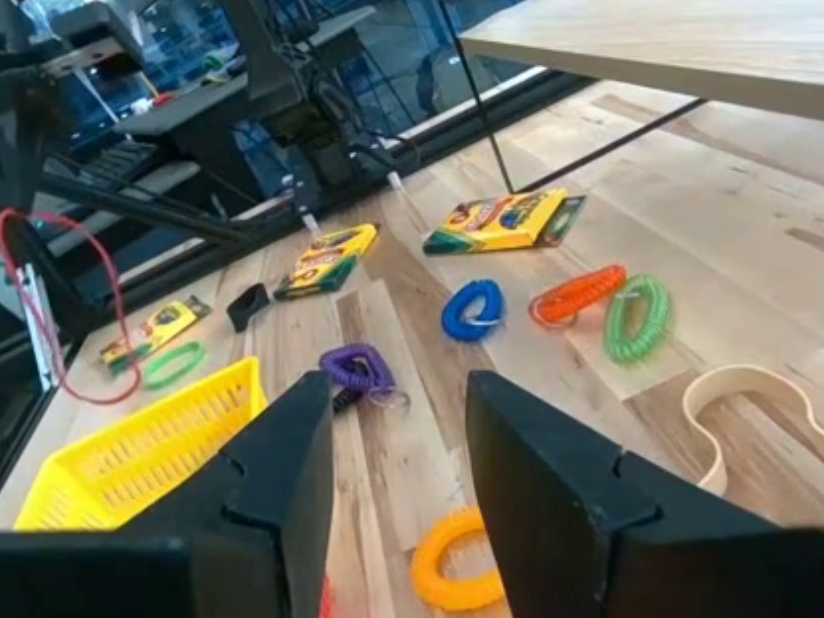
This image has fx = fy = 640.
Which is nearer to the fingers' tips: the yellow basket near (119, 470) or the orange coil near (585, 290)?
=> The orange coil.
Tell me the sideways offset of the green coil near (624, 349) relative to the end effector. A rough figure will do.
=> 13 centimetres right.
Left or right of the gripper: the purple coil near (339, 359)?
=> Left.
How far forward until the jaws are level with the green coil near (624, 349)? A rough figure will do.
=> 20 centimetres.
how far ahead along the gripper direction is the purple coil near (339, 359)
A rough figure will do.
=> 28 centimetres.
